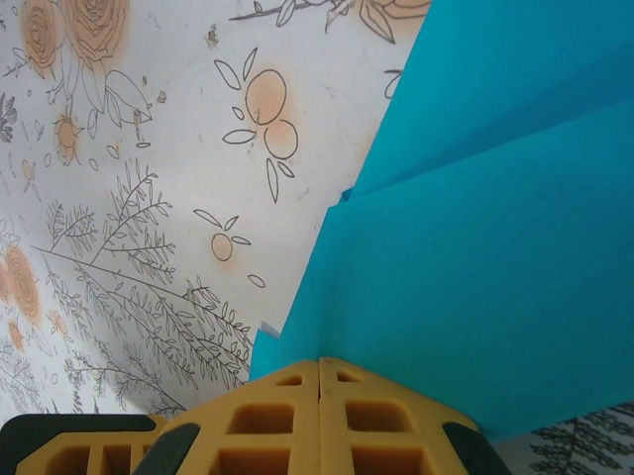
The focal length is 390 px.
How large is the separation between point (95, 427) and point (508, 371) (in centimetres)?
11.6

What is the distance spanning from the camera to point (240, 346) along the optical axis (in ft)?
0.370

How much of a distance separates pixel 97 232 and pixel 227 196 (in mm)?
78

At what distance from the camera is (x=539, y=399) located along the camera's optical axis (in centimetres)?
6.3

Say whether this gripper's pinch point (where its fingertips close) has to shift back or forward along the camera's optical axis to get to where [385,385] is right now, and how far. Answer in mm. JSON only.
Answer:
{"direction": "back", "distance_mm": 17}

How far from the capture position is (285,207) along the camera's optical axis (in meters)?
0.091

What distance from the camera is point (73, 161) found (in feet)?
0.488

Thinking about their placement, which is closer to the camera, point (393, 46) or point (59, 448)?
point (393, 46)

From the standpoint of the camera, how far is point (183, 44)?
0.325 ft

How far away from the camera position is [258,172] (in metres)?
0.094

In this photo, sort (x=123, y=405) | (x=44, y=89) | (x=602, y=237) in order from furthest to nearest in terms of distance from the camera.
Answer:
(x=123, y=405) → (x=44, y=89) → (x=602, y=237)

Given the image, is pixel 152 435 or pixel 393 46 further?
pixel 152 435

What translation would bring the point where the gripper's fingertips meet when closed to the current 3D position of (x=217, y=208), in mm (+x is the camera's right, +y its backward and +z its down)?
(-28, -12, -42)

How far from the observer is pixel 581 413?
0.061 m

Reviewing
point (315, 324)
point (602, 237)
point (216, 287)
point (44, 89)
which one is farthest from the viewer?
point (44, 89)

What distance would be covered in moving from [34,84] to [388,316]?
168mm

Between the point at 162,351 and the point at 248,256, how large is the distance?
6.5cm

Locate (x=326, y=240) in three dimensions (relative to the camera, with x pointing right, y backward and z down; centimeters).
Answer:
(0.2, -8.4, 0.1)

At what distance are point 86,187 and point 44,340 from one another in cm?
12.5

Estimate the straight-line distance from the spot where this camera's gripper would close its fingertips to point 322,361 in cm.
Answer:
0.8

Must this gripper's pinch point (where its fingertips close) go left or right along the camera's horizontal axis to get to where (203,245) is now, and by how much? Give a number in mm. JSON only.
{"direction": "left", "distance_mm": 34}

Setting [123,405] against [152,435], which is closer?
[152,435]

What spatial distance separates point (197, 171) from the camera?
107 mm

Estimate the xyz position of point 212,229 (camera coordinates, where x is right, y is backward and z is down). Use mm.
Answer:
(-29, -108, -2)

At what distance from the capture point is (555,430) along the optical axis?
6.6cm

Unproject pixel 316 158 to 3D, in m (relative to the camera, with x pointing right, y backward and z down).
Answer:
(0.000, -0.083, -0.017)

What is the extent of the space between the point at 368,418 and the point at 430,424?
1.4cm
